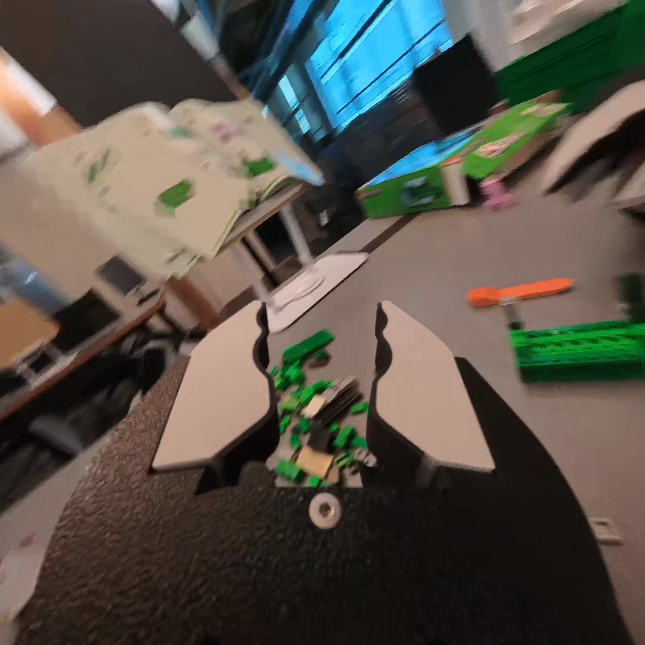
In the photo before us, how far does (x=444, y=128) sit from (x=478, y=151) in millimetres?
1024

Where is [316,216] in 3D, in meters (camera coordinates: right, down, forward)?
(-0.068, -1.235, 3.144)

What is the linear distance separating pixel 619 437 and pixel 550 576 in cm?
14.6

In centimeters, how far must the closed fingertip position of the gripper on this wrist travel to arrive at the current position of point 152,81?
48.5

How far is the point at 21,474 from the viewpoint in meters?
2.634

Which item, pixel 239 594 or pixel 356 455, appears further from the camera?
pixel 356 455

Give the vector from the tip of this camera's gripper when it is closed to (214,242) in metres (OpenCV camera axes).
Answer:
(-0.133, -0.089, 0.187)

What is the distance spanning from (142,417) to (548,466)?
0.323ft

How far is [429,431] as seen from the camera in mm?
68

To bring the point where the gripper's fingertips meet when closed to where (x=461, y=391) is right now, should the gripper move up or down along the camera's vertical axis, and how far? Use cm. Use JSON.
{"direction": "down", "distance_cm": 2.9}

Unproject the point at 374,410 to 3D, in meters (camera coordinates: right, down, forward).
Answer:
(0.014, 0.024, 0.073)

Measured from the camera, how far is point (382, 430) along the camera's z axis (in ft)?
0.232

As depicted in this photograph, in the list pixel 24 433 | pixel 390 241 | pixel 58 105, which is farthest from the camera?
pixel 24 433

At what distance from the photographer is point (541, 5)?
448 millimetres

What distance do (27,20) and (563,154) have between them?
1.907 feet

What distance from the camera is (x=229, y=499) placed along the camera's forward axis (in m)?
0.051

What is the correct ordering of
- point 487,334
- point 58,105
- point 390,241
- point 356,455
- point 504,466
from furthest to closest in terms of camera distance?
point 390,241 > point 58,105 > point 487,334 > point 356,455 > point 504,466

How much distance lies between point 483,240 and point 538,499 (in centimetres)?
35.9

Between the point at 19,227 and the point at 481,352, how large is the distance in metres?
4.177

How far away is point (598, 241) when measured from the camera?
0.244 metres

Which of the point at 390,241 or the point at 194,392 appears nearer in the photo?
the point at 194,392

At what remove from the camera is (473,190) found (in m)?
0.452

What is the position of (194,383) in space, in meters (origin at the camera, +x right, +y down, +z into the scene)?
(-0.038, 0.018, 0.080)

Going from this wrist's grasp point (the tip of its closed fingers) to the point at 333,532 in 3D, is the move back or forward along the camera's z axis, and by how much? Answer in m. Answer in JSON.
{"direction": "back", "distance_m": 0.097}

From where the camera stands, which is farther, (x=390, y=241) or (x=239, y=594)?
(x=390, y=241)

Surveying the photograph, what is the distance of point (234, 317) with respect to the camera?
11.1 centimetres

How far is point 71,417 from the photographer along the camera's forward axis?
2778 millimetres
